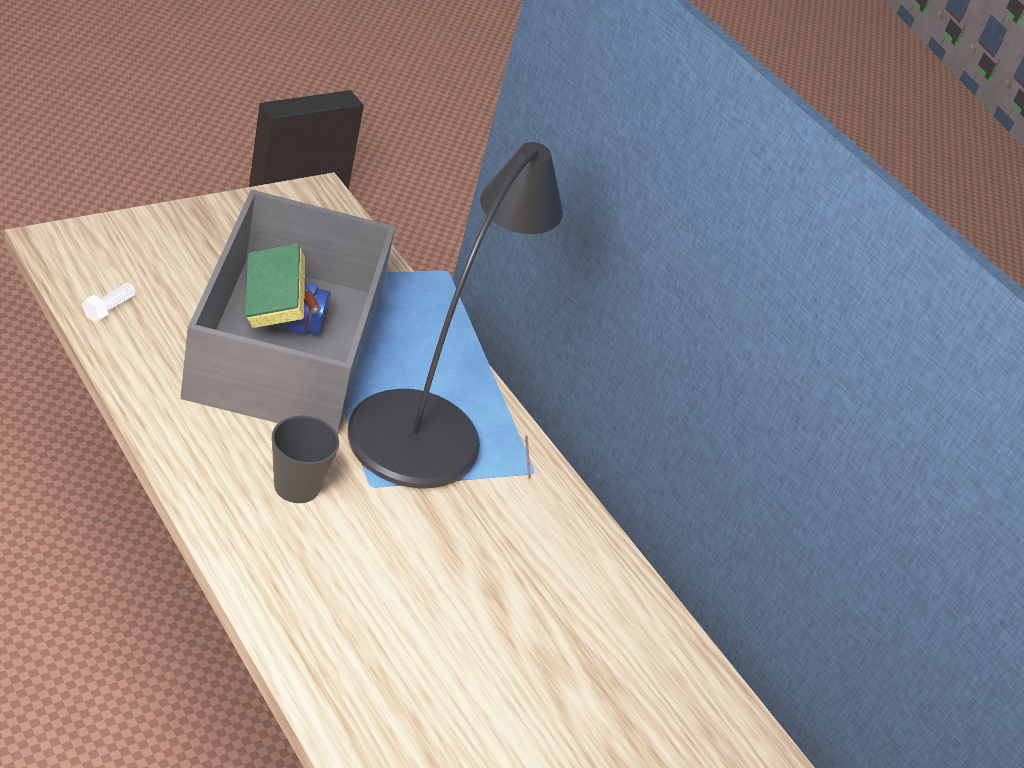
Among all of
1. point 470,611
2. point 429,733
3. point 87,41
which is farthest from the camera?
point 87,41

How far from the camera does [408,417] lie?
1.892 m

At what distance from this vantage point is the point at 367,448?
1835mm

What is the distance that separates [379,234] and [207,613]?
95.1 cm

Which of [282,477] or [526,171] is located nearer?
[282,477]

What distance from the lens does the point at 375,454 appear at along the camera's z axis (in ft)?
6.007

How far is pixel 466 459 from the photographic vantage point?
1.860 meters

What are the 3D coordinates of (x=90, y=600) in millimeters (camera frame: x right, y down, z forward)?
(-740, 380, 2609)

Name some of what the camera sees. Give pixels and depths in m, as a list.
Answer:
- battery (311, 300): 1.913 m
- cup (305, 448): 1.788 m

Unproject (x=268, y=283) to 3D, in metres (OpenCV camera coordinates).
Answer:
(-0.311, -0.128, 1.895)

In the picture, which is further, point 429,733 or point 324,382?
point 324,382

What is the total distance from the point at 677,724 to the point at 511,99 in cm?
110.0

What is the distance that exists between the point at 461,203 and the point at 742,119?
185.4cm

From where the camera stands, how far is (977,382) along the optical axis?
1.712 metres

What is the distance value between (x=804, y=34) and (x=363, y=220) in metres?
3.212

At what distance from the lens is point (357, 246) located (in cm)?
203.0

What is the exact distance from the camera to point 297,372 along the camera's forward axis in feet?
5.901

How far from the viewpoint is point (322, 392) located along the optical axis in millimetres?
1815
